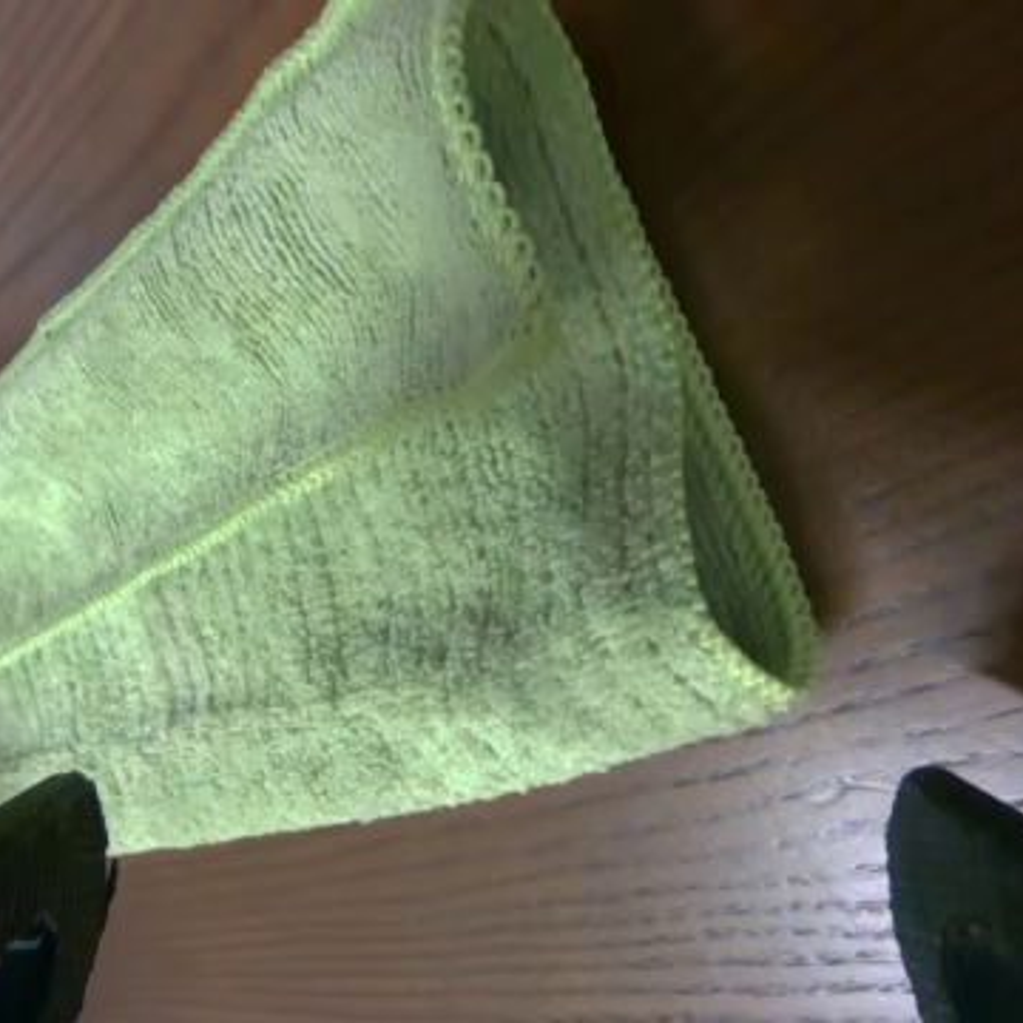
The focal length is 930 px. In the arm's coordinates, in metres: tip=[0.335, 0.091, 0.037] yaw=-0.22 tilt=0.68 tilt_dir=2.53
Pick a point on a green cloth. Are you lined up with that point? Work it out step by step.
Green cloth: pixel (325, 558)
Spot straight below the gripper: (630, 741)
Offset right in the image ≈ -0.061 m
Offset up in the image ≈ 0.014 m
Image right, in the arm's axes = (cos(yaw), sin(yaw)) = (cos(-0.22), sin(-0.22)) = (0.976, -0.218)
Image up, in the arm's axes = (-sin(yaw), cos(yaw)) = (0.218, 0.976)
Move = offset right × image right + offset up × image up = -0.061 × (0.976, -0.218) + 0.014 × (0.218, 0.976) = (-0.056, 0.027) m
Target = tip + move = (0.335, 0.091) + (-0.056, 0.027) = (0.279, 0.118) m
Length of the move = √((-0.056)² + 0.027²) = 0.062 m
Lined up (within 0.02 m)? 0.062 ≥ 0.02, so no
